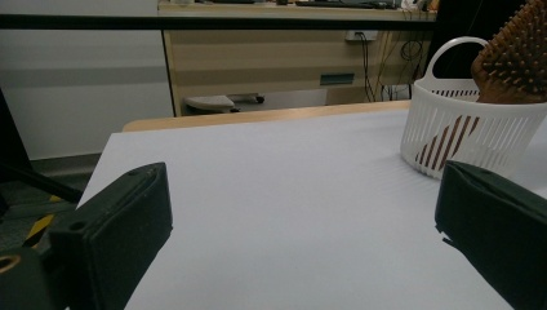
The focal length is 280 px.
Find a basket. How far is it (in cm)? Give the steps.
Pixel: (471, 138)
Endpoints: (415, 81), (523, 153)
Apparent size = √((523 - 415)² + (153 - 81)²) = 130 px
True size ≈ 13.4 cm
Depth = focal length × true size / apparent size = 280 × 13.4 / 130 = 28.9 cm
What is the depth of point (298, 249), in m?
0.223
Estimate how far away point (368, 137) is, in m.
0.407
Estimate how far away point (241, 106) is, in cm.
211.0
